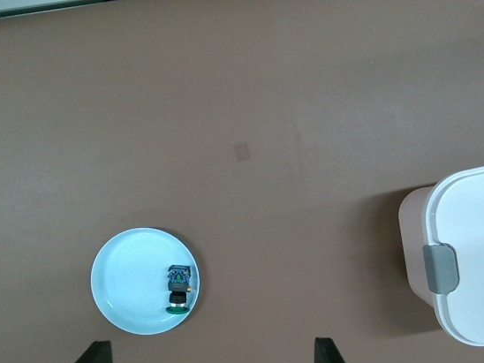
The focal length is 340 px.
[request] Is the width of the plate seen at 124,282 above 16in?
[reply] No
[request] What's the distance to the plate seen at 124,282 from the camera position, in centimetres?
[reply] 60
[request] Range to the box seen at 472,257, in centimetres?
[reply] 44
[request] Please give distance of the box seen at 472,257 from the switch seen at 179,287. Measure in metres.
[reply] 0.43
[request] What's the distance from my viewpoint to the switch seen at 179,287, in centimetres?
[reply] 57
